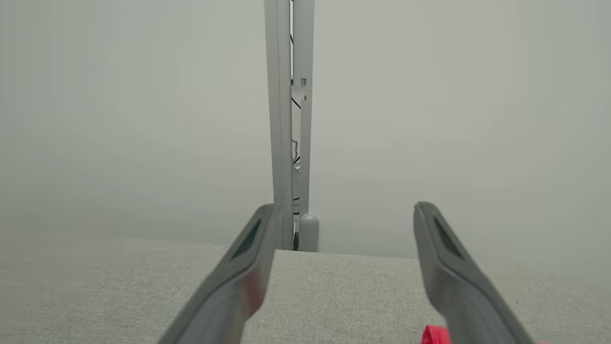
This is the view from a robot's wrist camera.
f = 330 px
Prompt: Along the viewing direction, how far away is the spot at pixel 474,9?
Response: approx. 47.4 cm

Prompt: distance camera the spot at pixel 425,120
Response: approx. 55.6 cm

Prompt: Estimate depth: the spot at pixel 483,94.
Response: approx. 52.0 cm

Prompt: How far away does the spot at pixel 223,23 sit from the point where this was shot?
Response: approx. 53.6 cm

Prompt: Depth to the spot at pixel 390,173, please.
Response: approx. 60.8 cm

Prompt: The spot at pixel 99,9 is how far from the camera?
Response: approx. 55.1 cm

